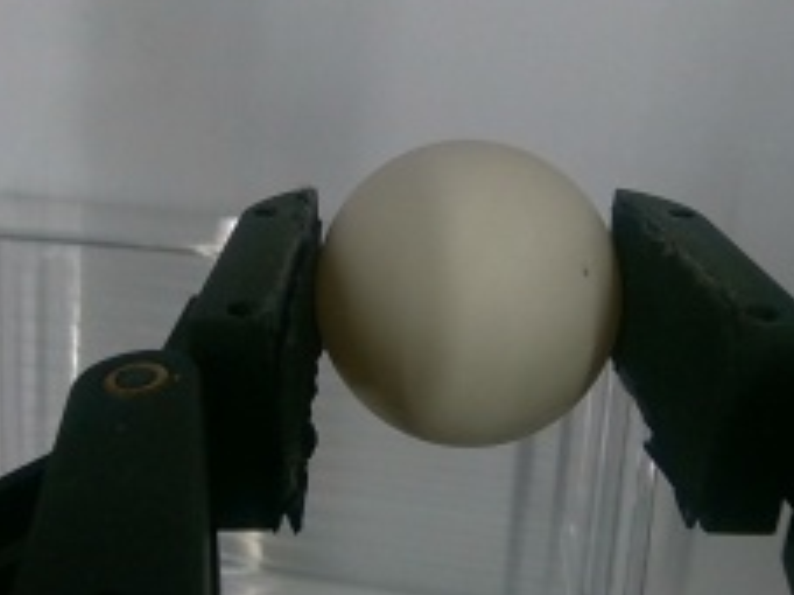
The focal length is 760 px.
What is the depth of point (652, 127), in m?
0.269
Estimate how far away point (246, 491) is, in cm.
7.1
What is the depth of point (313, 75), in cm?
28.6
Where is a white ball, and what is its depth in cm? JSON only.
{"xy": [466, 281], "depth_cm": 7.8}
